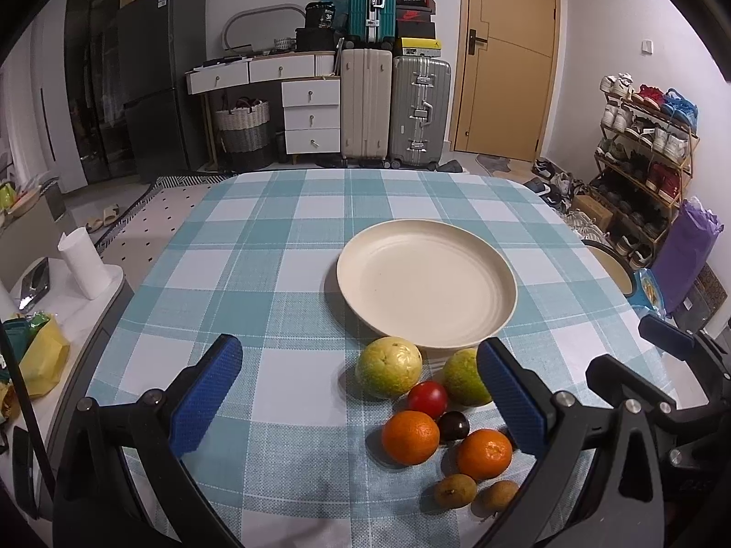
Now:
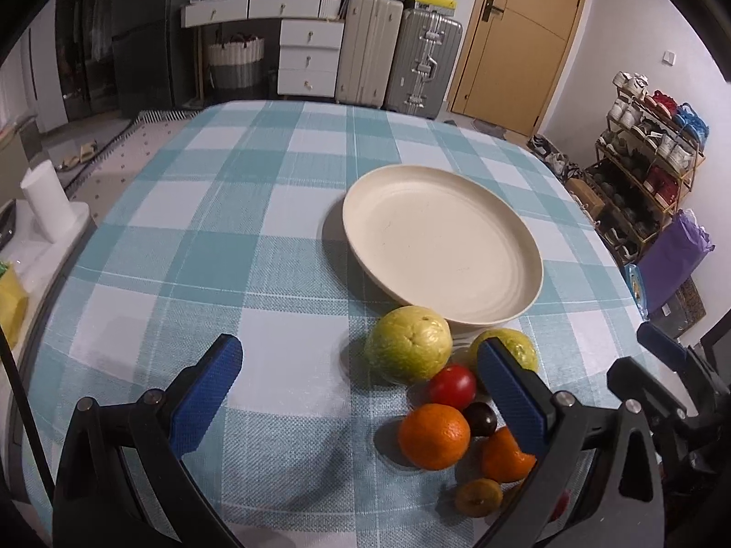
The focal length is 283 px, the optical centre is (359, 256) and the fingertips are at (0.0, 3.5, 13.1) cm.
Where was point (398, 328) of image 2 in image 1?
[373, 353]
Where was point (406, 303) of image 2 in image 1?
[385, 335]
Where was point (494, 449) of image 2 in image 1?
[466, 449]
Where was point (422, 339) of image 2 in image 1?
[392, 360]
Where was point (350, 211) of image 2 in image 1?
[343, 268]
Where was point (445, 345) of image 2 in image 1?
[413, 364]
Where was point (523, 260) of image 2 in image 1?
[501, 289]
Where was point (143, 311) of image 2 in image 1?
[183, 354]
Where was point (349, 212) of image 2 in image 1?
[342, 268]
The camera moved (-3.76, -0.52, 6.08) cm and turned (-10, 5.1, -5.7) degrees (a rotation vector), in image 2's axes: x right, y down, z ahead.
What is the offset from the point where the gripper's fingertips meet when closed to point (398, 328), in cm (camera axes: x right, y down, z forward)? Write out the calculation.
Same point in image 1: (373, 353)
Lens distortion: small
Without the rotation = (373, 353) rotated by (10, -5.1, 5.7) degrees = (341, 300)
Parallax in x = 341 - 398 = -57 px
Pixels from centre = 341 - 359 = -18 px
Depth = (focal length * move right - pixels from centre * move ahead) / parallax = (283 * (-3.76) - (-18) * 6.08) / (-57) = (-1064.08 - (-109.44)) / (-57) = -954.64 / (-57) = 16.7 cm
Right of the camera: about 2.3 cm
Down from the camera: about 4.4 cm
Offset = (right, down, depth) - fingertips = (2.3, 4.4, 16.7) - (0.0, 3.5, 13.1) = (2.3, 0.9, 3.6) cm
If I closed now, would that point be between the fingertips? no
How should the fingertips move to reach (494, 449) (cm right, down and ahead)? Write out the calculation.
Same point in image 1: (466, 449)
Lens distortion: too large to triangulate
Estimated depth: about 13.9 cm
Right of the camera: about 9.0 cm
Down from the camera: about 12.9 cm
Offset = (right, down, depth) - fingertips = (9.0, 12.9, 13.9) - (0.0, 3.5, 13.1) = (9.0, 9.4, 0.8) cm
If I closed now, would that point be between the fingertips? no
